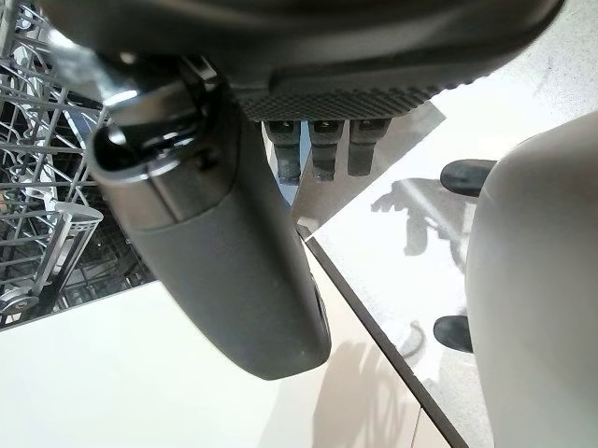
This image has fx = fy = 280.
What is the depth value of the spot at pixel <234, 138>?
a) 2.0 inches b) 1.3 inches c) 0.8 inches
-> a)
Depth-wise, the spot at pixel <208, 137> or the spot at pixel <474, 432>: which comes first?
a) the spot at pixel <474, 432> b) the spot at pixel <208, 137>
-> b)
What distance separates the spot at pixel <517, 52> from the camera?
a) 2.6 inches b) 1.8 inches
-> b)
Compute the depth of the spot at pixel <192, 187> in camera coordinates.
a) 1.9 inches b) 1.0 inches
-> a)
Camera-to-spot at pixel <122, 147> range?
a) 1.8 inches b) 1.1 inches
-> a)
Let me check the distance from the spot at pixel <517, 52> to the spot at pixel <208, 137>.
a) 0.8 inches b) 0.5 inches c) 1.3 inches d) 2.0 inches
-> d)
